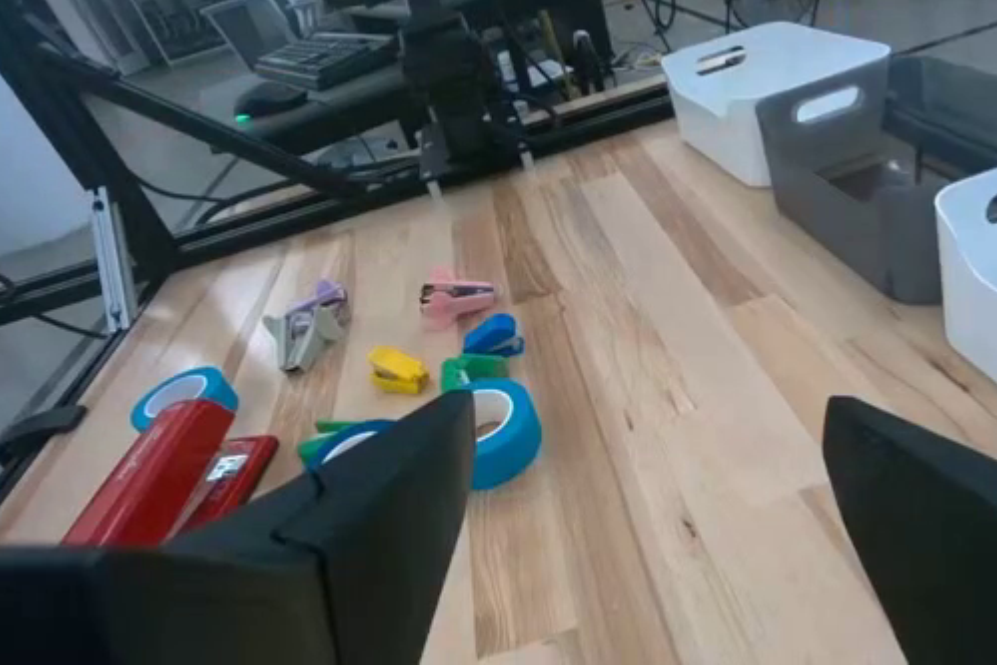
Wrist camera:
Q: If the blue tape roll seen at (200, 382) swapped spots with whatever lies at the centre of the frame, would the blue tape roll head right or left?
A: right
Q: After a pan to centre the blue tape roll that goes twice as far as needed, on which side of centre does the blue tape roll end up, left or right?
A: right
